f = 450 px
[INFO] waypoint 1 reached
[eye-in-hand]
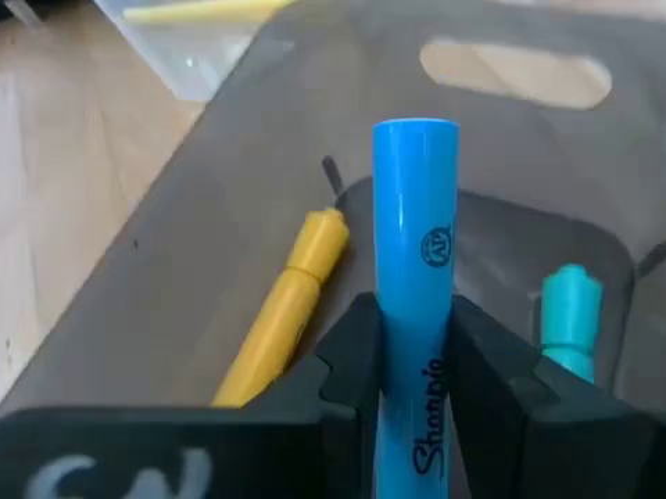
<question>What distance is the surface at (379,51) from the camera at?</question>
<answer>148 millimetres</answer>
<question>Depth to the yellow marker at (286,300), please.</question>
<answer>162 millimetres</answer>
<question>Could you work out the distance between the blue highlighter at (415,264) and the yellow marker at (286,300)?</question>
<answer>83 millimetres</answer>
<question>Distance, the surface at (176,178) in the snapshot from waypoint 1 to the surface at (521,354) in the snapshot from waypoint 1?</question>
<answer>92 millimetres</answer>
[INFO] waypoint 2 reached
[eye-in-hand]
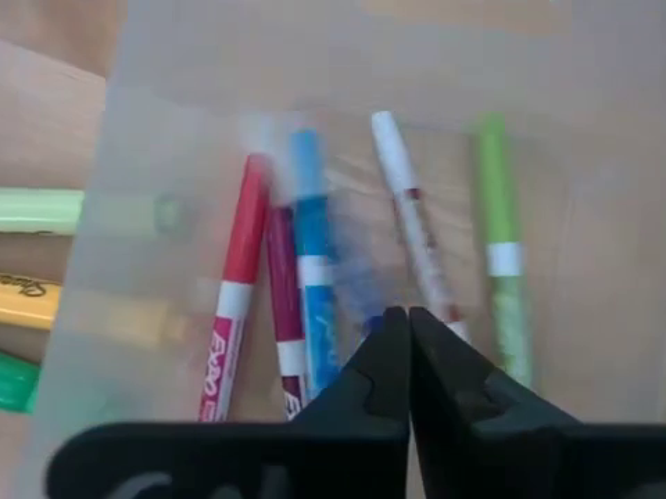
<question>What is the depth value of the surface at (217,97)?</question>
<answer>182 millimetres</answer>
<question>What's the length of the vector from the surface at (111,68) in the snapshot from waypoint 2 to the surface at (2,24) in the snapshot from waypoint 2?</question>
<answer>50 millimetres</answer>
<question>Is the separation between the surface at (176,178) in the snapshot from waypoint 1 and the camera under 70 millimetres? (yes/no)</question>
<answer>no</answer>
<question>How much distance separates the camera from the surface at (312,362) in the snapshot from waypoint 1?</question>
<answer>73 millimetres</answer>
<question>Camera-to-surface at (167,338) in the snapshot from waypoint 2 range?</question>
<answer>172 millimetres</answer>
